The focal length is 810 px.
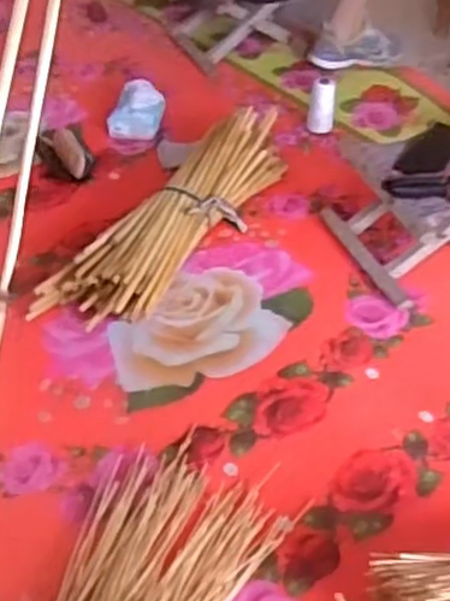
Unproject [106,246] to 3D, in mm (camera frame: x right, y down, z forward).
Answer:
(-189, -85, 1296)

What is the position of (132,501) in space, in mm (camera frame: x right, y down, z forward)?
(-120, 262, 1035)

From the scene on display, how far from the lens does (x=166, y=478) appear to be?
1.064 meters

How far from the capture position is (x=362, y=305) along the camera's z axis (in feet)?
4.495

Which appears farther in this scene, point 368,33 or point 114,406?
point 368,33

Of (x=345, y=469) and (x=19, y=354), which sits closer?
(x=345, y=469)

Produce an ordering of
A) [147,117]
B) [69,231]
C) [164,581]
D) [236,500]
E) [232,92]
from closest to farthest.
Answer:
[164,581] → [236,500] → [69,231] → [147,117] → [232,92]

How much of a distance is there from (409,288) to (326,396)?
0.935ft

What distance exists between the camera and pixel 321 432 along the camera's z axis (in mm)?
1174

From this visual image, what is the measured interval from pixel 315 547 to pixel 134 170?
3.043ft

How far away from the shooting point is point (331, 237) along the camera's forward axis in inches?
58.60

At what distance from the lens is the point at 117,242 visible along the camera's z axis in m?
1.305

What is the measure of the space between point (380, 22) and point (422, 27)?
0.375 feet

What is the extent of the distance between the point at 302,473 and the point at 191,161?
0.639 m

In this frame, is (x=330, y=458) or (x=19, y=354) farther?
(x=19, y=354)

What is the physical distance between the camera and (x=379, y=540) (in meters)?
1.042

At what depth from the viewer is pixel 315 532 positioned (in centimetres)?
104.4

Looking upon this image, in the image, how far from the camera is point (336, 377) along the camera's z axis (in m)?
1.257

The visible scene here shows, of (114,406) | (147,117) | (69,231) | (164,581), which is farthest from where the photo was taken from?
(147,117)

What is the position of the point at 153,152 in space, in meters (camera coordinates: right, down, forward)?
(-0.150, -0.308, 1.724)

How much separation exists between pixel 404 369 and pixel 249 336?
0.252 metres

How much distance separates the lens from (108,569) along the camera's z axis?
953 mm

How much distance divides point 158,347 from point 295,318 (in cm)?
24.1
